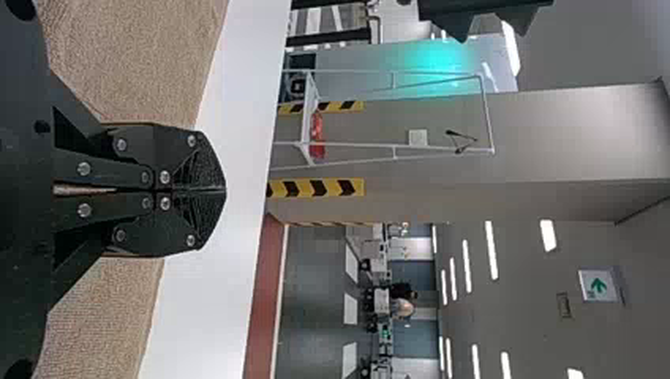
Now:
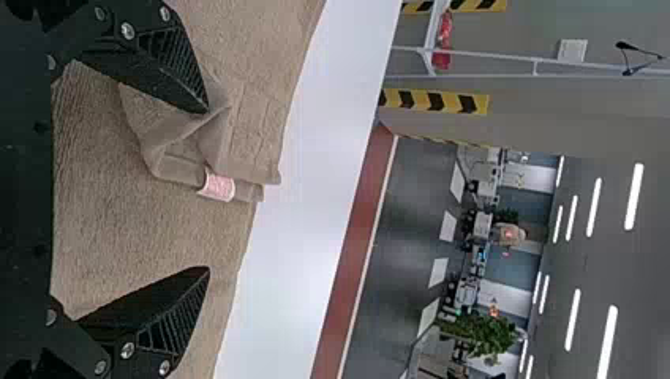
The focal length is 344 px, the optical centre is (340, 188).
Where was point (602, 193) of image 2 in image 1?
[470, 251]
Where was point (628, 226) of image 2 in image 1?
[494, 276]
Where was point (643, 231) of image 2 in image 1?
[506, 278]
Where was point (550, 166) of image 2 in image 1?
[426, 236]
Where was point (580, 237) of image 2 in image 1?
[463, 295]
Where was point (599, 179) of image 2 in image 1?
[465, 240]
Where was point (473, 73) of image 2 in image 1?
[346, 160]
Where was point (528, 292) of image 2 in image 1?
[435, 360]
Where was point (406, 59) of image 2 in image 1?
[287, 152]
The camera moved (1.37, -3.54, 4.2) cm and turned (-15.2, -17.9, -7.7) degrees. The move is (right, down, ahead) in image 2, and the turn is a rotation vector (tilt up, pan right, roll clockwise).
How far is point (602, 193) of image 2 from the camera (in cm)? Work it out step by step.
Same point in image 1: (470, 251)
Lens distortion: small
With the camera's turn undone = (470, 251) rotated by (15.2, 17.9, 7.7) degrees = (604, 189)
Parallax in y = 189 - 193 = -4 px, too small to triangulate
Depth by eye: about 678.0 cm
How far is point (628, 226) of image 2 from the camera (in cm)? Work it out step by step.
Same point in image 1: (494, 276)
Lens distortion: small
With the camera's turn undone = (494, 276) rotated by (15.2, 17.9, 7.7) degrees = (628, 222)
Parallax in y = 222 - 226 = -4 px, too small to triangulate
Depth by eye: about 502.5 cm
